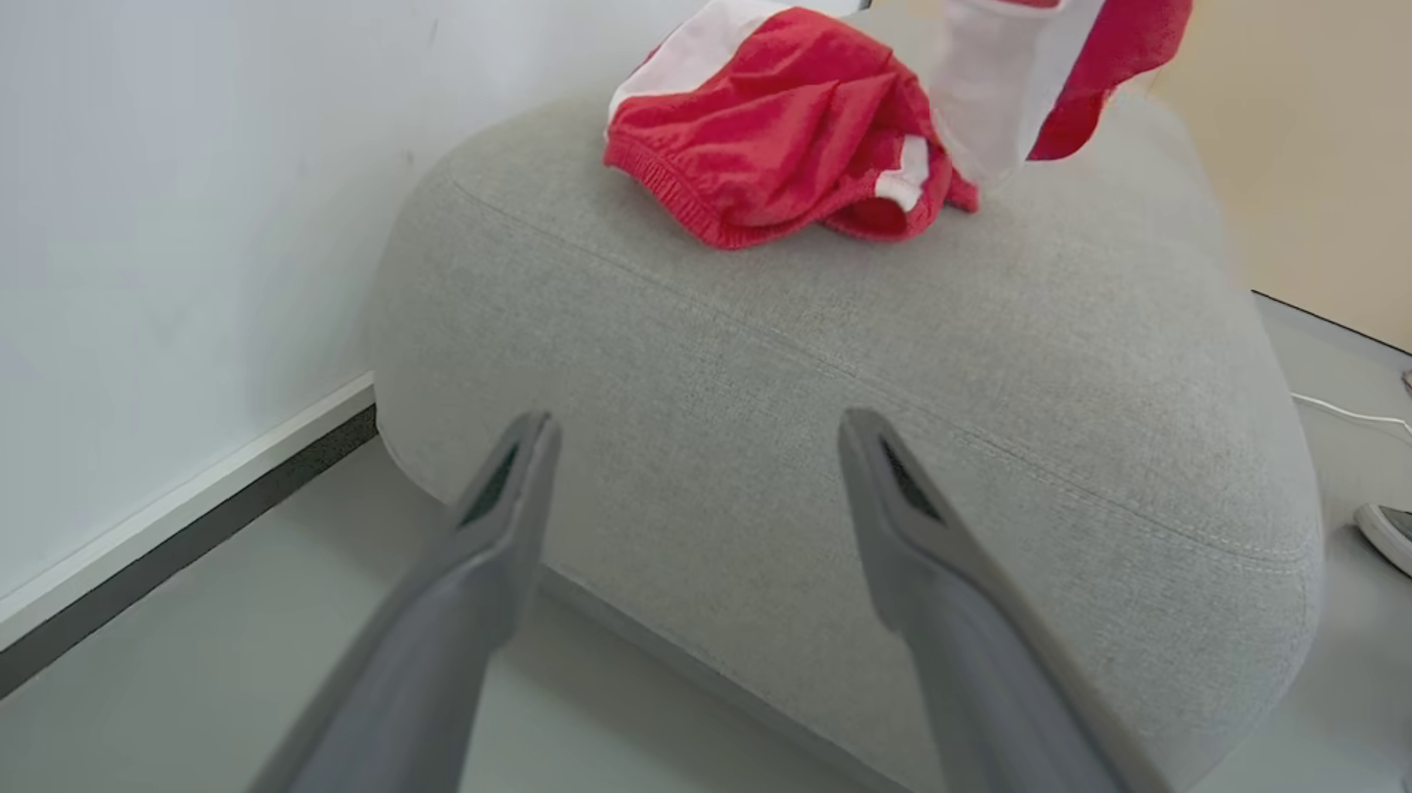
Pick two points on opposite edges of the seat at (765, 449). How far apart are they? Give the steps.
Real size ≈ 54.7 cm
Edge pixels: (390, 451), (1308, 448)
Apparent size = sqrt((1308 - 390)^2 + (451 - 448)^2) = 918 px
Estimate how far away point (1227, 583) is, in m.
0.292
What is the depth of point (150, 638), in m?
0.465
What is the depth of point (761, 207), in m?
0.338
